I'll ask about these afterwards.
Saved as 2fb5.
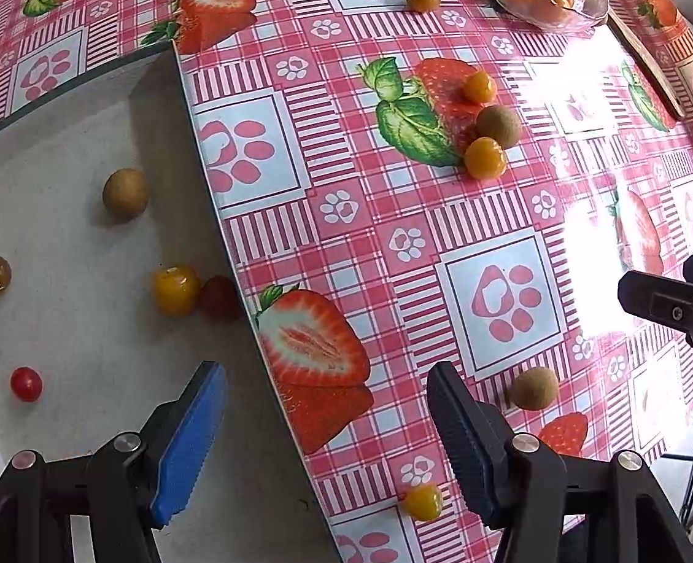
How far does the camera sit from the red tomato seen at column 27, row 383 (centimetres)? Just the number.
14.7

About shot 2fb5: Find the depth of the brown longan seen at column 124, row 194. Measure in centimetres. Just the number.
16.0

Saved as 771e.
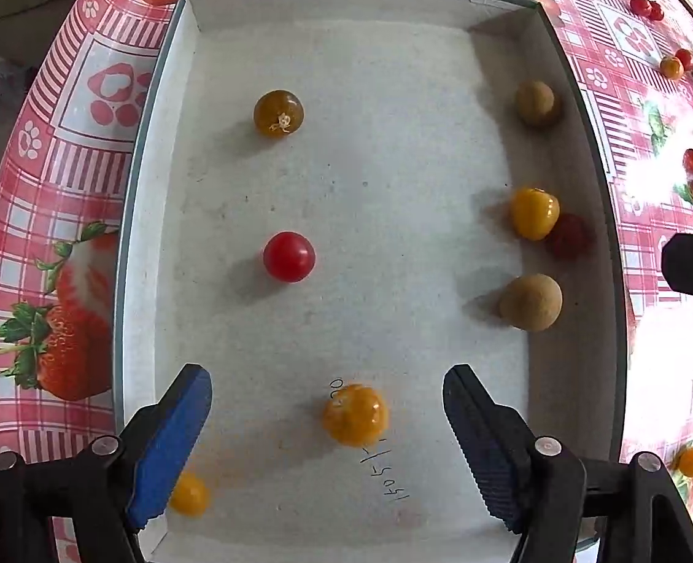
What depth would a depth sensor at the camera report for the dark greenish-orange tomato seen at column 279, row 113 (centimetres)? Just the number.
15.3

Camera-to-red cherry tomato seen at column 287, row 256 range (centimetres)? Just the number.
14.6

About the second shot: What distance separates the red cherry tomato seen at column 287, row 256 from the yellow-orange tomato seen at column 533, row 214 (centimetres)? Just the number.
10.8

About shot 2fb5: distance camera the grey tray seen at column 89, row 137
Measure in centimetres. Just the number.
17.9

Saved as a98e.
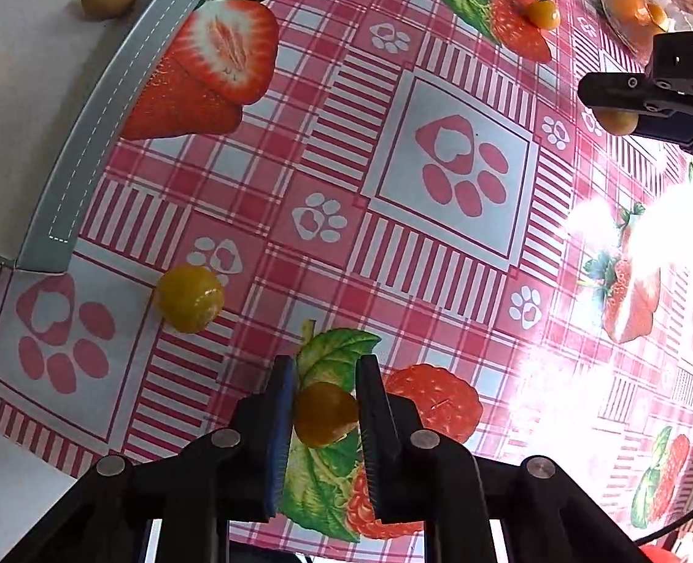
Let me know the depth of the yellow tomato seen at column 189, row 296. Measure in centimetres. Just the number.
10.9

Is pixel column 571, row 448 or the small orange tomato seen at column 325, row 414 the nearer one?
small orange tomato seen at column 325, row 414

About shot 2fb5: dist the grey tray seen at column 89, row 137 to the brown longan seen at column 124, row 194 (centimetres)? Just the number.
6.7

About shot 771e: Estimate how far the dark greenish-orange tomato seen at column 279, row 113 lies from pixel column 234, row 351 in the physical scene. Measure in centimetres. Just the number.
10.6

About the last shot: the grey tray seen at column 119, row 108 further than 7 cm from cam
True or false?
True.

